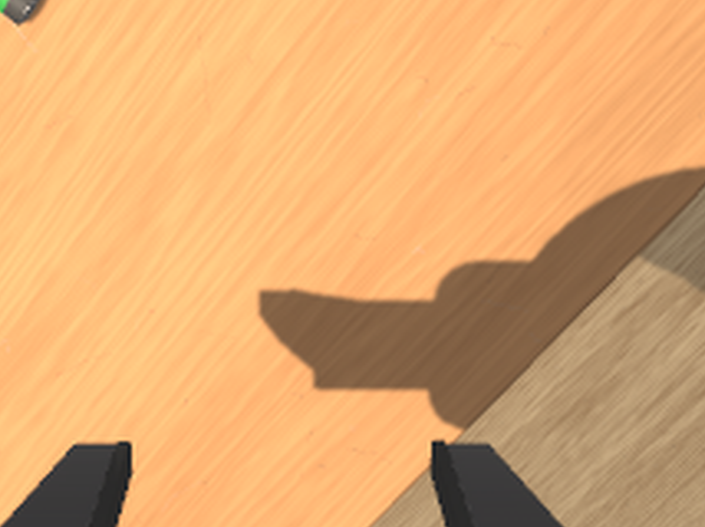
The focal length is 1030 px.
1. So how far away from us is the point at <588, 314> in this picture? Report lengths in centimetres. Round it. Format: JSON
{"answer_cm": 106}
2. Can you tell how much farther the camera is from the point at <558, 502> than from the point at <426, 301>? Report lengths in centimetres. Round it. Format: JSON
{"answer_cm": 83}
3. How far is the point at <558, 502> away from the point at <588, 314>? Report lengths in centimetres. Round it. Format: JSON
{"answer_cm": 22}
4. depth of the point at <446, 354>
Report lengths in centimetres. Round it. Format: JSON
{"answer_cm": 30}
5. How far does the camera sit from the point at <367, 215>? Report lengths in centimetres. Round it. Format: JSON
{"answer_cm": 28}
